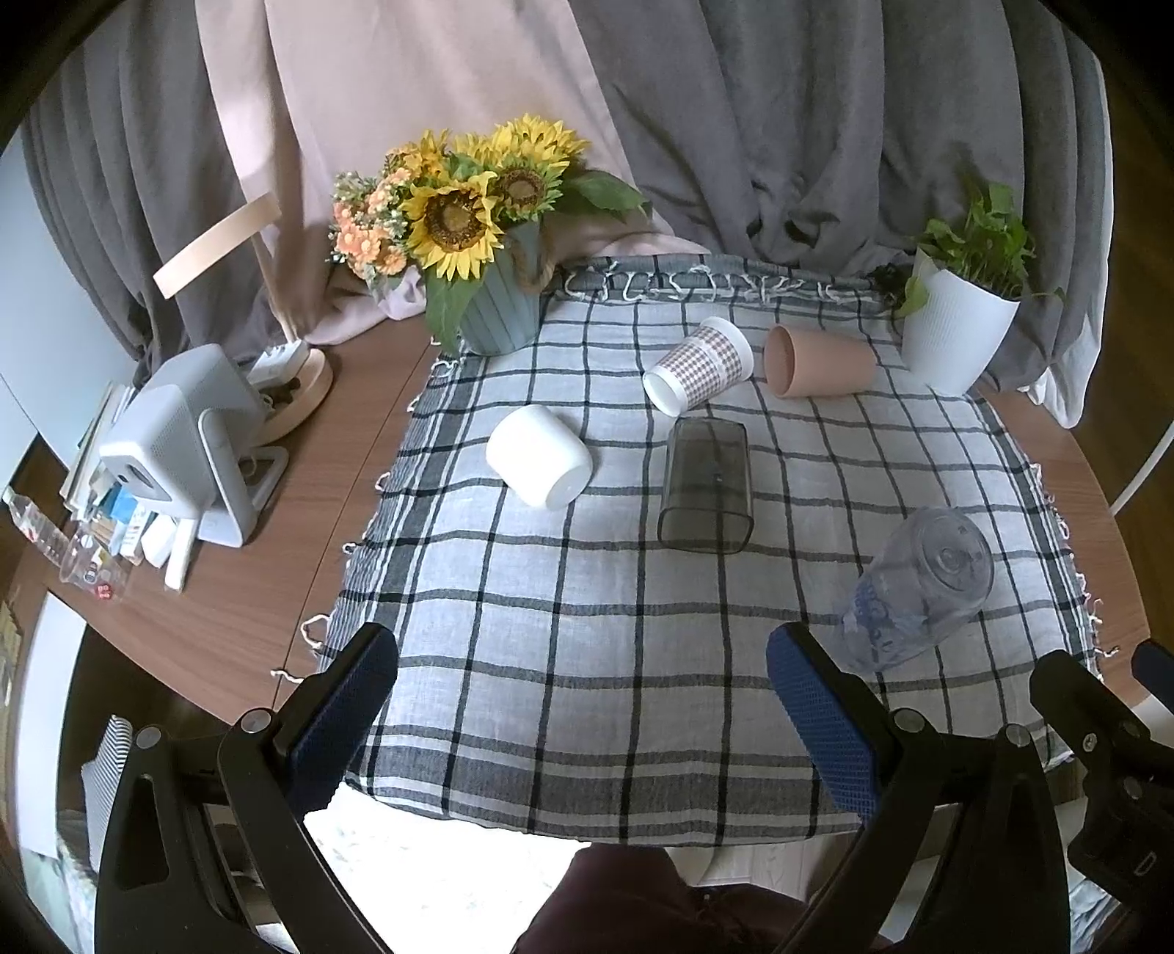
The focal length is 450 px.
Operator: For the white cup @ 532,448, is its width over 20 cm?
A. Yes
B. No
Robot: B
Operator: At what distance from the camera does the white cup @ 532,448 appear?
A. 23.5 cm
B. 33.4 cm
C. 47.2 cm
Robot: B
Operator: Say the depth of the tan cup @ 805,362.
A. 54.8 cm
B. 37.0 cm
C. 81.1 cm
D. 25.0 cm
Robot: B
